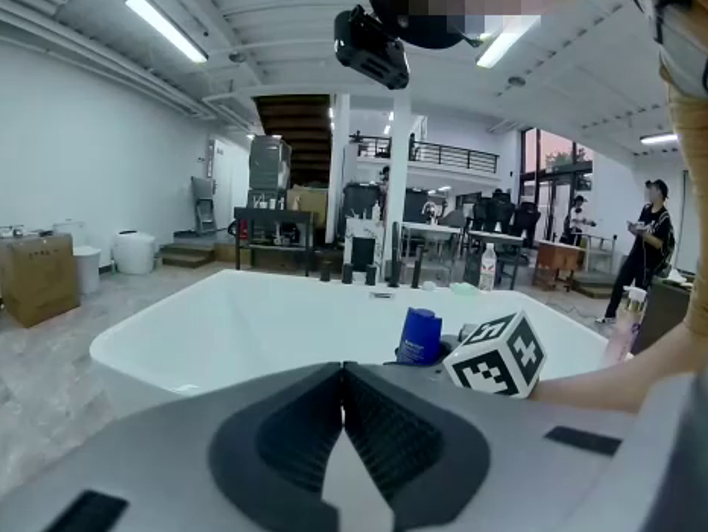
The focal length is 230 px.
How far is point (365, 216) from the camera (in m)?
3.027
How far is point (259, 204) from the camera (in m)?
2.996
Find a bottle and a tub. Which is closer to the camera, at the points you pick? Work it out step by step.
Bottle: at (418, 335), depth ~ 28.8 cm
Tub: at (256, 321), depth ~ 97.2 cm
Depths: 28.8 < 97.2
Closer to the camera: bottle
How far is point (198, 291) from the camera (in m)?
0.800
